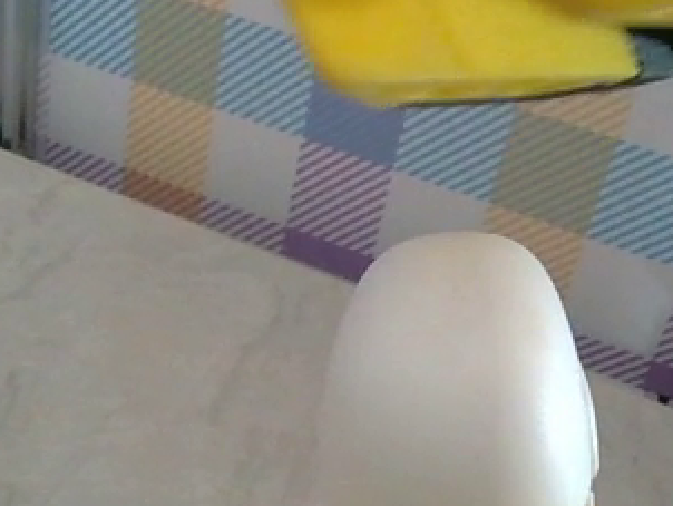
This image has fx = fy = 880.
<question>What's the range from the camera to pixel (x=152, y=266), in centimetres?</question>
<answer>Approximately 70 cm.</answer>
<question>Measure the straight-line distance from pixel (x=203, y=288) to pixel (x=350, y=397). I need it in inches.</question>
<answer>~25 in</answer>
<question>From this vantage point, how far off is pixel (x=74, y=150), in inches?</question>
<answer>Around 35 in.</answer>
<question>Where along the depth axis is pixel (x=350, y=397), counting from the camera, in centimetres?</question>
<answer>Looks like 6 cm.</answer>
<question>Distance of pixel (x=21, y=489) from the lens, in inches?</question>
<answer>19 in from the camera.</answer>
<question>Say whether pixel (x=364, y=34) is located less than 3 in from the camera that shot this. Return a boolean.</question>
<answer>false</answer>
